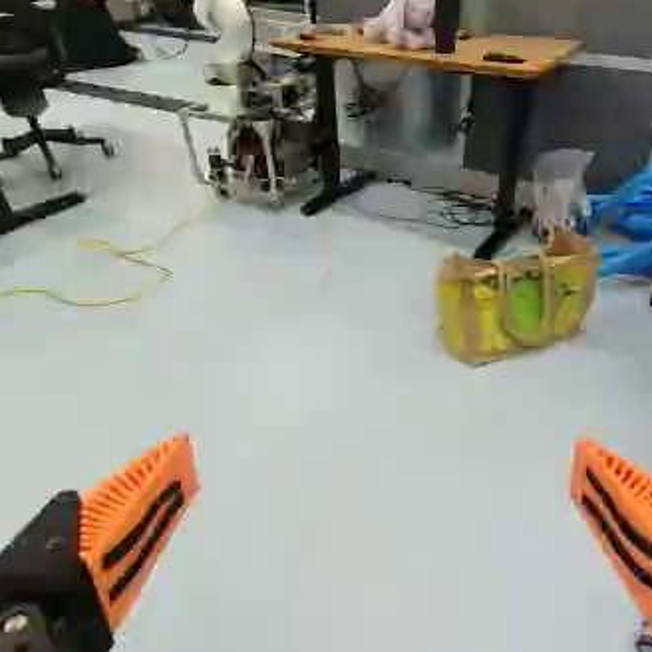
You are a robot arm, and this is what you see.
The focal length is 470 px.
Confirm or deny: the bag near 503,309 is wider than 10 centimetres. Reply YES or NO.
YES

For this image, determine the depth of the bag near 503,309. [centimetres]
144.7 centimetres

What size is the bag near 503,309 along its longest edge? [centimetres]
49.3 centimetres

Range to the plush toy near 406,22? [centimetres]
161.4 centimetres

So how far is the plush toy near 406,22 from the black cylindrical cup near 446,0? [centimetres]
17.0 centimetres

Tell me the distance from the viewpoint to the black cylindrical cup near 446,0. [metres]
1.495 metres

